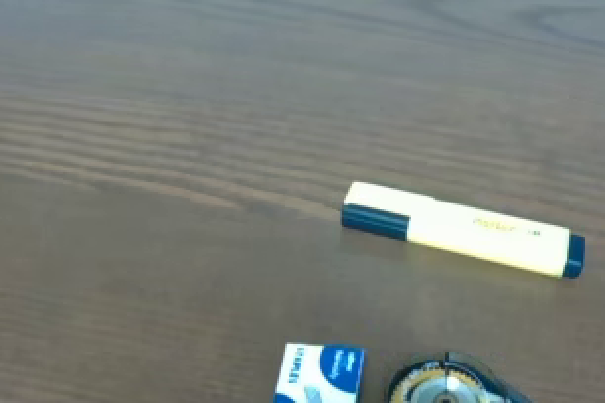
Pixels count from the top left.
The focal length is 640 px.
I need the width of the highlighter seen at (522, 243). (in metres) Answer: 0.024 metres
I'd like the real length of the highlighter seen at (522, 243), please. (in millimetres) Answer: 117 millimetres
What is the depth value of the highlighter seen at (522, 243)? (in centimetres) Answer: 30.1 centimetres
